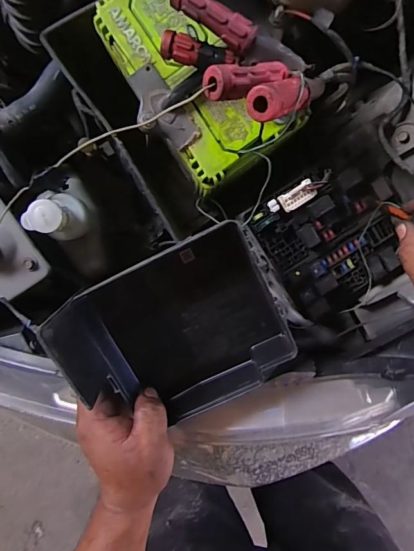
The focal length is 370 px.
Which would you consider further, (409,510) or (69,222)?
(409,510)

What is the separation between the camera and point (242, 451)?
0.384 m

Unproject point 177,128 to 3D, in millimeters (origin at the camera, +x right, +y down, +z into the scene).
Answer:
(-27, -138, 344)

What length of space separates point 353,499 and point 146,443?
509 millimetres

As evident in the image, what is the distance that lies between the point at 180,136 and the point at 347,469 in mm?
1327

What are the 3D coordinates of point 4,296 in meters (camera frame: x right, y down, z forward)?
(-0.235, 0.024, 0.426)

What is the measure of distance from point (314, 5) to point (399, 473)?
1468 mm

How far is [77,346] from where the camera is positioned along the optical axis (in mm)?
294

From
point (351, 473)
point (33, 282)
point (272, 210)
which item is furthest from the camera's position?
point (351, 473)

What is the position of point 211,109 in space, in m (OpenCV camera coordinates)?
(0.004, -0.156, 0.346)

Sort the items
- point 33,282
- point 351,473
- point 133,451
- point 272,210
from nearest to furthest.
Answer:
1. point 133,451
2. point 272,210
3. point 33,282
4. point 351,473

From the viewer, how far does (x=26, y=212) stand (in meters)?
0.399

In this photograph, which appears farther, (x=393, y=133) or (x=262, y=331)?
(x=393, y=133)

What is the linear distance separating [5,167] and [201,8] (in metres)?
0.278

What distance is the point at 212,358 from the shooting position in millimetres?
371

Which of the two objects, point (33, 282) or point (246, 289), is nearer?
point (246, 289)

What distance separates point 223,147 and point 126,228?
33.5 centimetres

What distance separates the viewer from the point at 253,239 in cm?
39.9

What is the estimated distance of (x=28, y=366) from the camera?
43.2 cm

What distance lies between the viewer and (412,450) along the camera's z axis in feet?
4.294

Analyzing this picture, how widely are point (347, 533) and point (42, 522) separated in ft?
3.831

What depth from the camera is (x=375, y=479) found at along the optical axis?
127.9 centimetres

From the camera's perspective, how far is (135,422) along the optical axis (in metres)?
0.322
